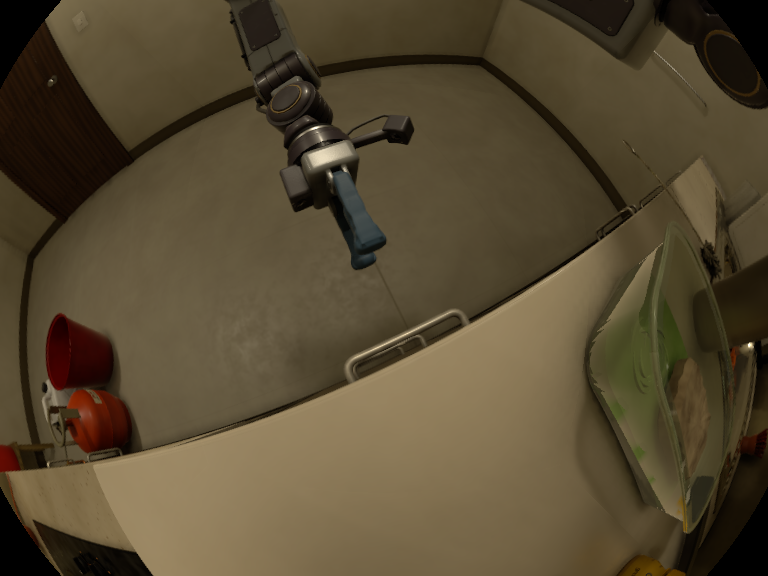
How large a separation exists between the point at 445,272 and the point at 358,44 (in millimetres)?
1781

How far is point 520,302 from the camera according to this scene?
0.338 feet

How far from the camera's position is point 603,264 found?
4.55 inches

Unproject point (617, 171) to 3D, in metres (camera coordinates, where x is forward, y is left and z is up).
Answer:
(1.194, -1.668, 0.832)

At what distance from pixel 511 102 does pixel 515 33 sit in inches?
27.88

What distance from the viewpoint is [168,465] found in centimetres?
6.7

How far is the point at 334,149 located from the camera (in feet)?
0.650

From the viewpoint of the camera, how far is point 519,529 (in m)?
0.070

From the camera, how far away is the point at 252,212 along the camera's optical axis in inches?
41.54

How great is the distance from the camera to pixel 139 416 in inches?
27.97

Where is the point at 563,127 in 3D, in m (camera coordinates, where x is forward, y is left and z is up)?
(1.433, -1.414, 1.264)

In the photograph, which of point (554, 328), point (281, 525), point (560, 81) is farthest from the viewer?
point (560, 81)

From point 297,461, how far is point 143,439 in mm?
1380

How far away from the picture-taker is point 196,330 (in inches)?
34.38

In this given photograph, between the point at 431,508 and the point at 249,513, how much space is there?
73 mm

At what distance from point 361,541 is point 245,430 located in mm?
64

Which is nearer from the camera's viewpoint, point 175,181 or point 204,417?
point 204,417

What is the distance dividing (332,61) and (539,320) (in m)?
2.145

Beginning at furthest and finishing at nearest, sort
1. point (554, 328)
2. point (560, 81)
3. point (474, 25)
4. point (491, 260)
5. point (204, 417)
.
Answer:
1. point (474, 25)
2. point (560, 81)
3. point (491, 260)
4. point (204, 417)
5. point (554, 328)

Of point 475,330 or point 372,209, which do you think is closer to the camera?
point 475,330

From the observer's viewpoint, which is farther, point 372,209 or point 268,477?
point 372,209

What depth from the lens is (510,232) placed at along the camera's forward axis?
1133 millimetres

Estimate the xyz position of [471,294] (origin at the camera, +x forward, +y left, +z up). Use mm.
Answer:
(1018, -355, -26)
